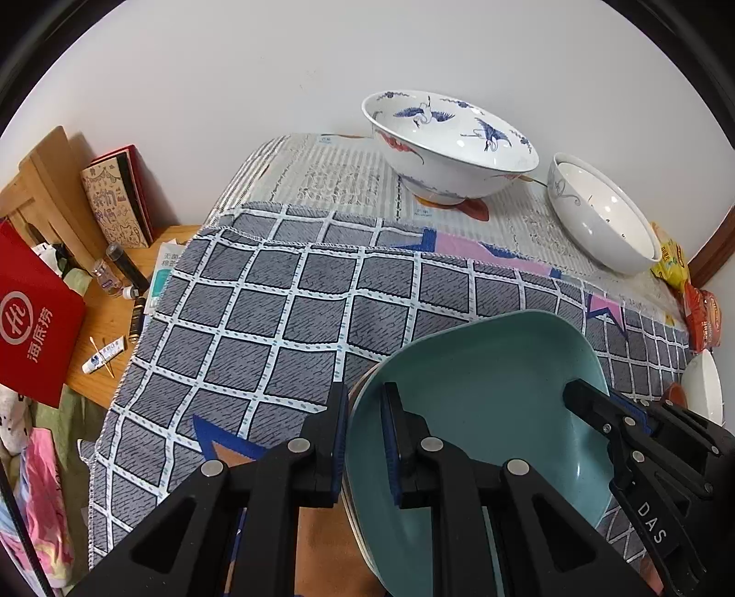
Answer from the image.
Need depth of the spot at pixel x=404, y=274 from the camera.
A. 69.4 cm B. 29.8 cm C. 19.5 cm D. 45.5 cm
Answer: C. 19.5 cm
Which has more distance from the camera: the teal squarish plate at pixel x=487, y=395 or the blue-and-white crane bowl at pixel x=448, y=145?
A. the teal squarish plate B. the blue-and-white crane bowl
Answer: B. the blue-and-white crane bowl
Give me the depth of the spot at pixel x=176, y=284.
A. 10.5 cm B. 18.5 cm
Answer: B. 18.5 cm
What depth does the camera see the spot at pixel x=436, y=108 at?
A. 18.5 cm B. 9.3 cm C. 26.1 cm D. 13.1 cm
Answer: C. 26.1 cm
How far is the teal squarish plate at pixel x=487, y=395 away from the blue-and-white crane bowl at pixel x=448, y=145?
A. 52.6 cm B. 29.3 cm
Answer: B. 29.3 cm
